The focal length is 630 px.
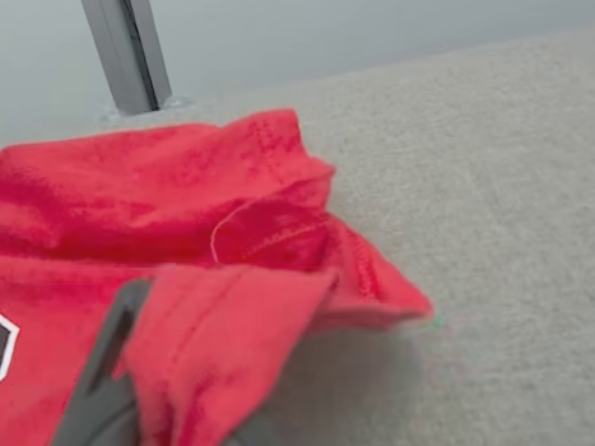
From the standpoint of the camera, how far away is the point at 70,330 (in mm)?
202

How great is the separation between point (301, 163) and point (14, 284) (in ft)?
0.373

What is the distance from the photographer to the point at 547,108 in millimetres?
304

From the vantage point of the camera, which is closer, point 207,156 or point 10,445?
point 10,445

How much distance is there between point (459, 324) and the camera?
7.82 inches

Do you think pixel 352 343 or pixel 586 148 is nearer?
pixel 352 343

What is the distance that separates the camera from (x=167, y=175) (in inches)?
9.12

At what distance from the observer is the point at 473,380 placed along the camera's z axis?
182 millimetres

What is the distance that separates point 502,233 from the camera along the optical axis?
0.759ft

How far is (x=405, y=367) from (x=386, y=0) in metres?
0.523

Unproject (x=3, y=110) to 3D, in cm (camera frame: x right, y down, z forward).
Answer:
(-32.3, -12.8, 65.0)

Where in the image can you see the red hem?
(227, 351)

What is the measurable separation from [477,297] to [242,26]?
49.6 centimetres

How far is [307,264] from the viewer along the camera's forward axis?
0.189 meters

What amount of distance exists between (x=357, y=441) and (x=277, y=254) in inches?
2.30

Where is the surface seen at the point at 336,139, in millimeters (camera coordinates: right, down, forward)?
(17, -39, 303)

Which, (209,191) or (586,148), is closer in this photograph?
(209,191)

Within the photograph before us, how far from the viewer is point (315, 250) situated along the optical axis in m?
0.190
